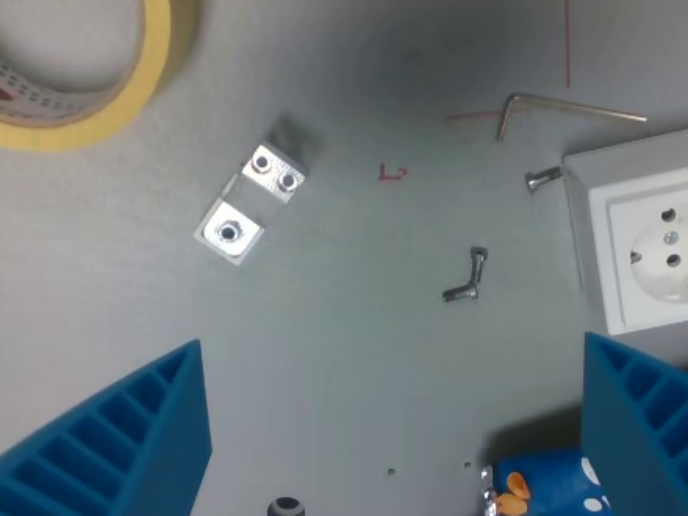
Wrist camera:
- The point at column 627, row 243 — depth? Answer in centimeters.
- 35.4 centimeters.
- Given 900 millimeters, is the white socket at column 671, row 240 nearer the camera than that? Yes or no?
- Yes.
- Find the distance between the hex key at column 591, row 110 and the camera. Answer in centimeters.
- 38.1 centimeters.
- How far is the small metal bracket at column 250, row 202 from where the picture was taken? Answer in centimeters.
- 37.6 centimeters.
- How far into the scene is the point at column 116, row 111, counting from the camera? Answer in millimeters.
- 343 millimeters.
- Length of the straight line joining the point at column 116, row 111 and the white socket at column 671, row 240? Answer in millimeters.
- 214 millimeters.
